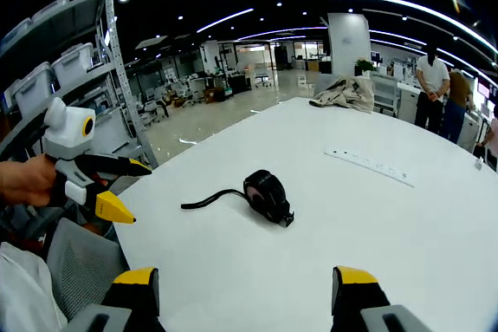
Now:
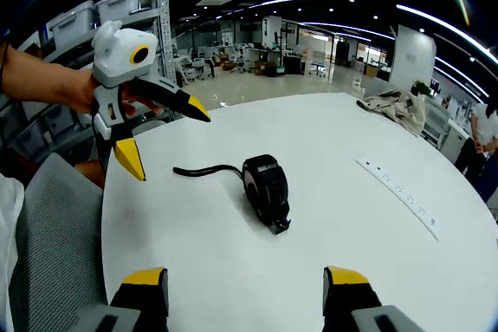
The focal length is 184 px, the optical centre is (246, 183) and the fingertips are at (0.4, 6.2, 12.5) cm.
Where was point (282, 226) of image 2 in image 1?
[289, 219]
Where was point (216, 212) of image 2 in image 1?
[233, 228]
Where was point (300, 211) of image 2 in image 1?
[297, 205]
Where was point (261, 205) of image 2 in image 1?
[269, 208]
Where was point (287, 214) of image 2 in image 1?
[289, 209]
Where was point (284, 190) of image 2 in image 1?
[281, 192]
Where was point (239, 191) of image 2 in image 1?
[244, 206]
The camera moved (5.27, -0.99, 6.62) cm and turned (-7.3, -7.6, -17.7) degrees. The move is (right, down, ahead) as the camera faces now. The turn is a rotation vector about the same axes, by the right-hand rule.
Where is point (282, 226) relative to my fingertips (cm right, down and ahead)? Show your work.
Match in image 1: (289, 219)
Lens distortion: small
Without the rotation = (289, 219) rotated by (7.3, 7.6, 17.7) degrees = (304, 212)
Shift in x = 304 - 282 = 22 px
Pixels from centre = 304 - 246 = 58 px
Depth = (focal length × move right - pixels from centre × move ahead) / shift = (184 × 5.27 - 58 × 6.62) / 22 = (969.68 - 383.96) / 22 = 585.72 / 22 = 26.6 cm
Right of the camera ≈ 5.3 cm
Down from the camera ≈ 6.4 cm
From the fingertips = (right, down, depth) - fingertips = (5.3, 6.4, 26.6) - (0.4, 6.2, 12.5) = (4.9, 0.2, 14.1) cm
Would the fingertips close on that exact spot? no
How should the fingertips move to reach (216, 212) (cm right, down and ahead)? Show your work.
Match in image 1: (233, 228)
Lens distortion: small
Without the rotation = (233, 228) rotated by (7.3, 7.6, 17.7) degrees = (248, 202)
Shift in x = 248 - 216 = 32 px
Pixels from centre = 248 - 246 = 2 px
Depth = (focal length × move right - pixels from centre × move ahead) / shift = (184 × 5.27 - 2 × 6.62) / 32 = (969.68 - 13.24) / 32 = 956.44 / 32 = 29.9 cm
Right of the camera ≈ -5.1 cm
Down from the camera ≈ 4.8 cm
From the fingertips = (right, down, depth) - fingertips = (-5.1, 4.8, 29.9) - (0.4, 6.2, 12.5) = (-5.5, -1.4, 17.4) cm
Would the fingertips close on that exact spot? no
